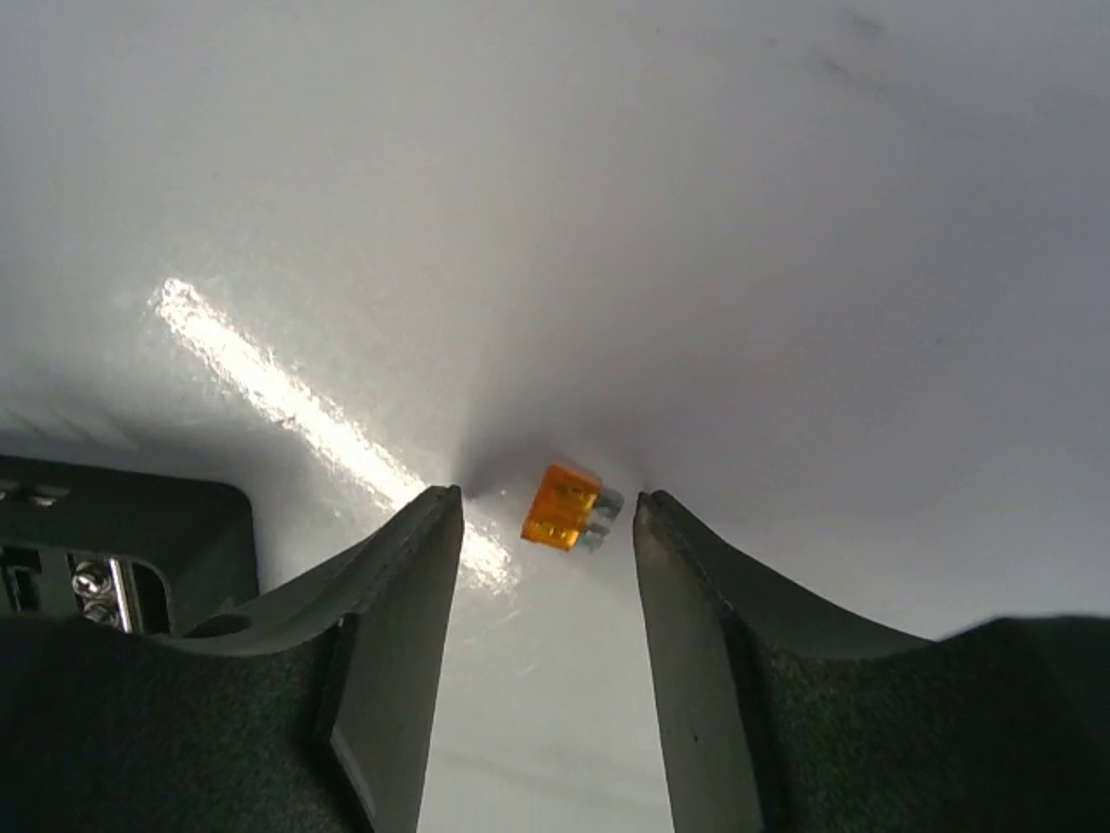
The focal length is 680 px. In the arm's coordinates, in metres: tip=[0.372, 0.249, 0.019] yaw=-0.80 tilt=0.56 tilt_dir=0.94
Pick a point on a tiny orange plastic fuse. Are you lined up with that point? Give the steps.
Tiny orange plastic fuse: at (568, 493)
Going straight down, the gripper lands at: (536, 497)
Gap right in the picture: about 0.007 m
Gap up in the picture: about 0.002 m
Picture right, in the arm's axes = (cos(yaw), sin(yaw)) = (cos(-0.80), sin(-0.80)) = (0.697, -0.717)
Picture up, in the arm's axes = (-sin(yaw), cos(yaw)) = (0.717, 0.697)
Move = gap right * picture right + gap up * picture up = 0.007 * (0.697, -0.717) + 0.002 * (0.717, 0.697) = (0.006, -0.004) m
New position = tip + move = (0.372, 0.249) + (0.006, -0.004) = (0.378, 0.245) m
Distance to move = sqrt(0.006^2 + (-0.004)^2) = 0.007 m
Lined up (within 0.02 m)? 0.007 < 0.02, so yes
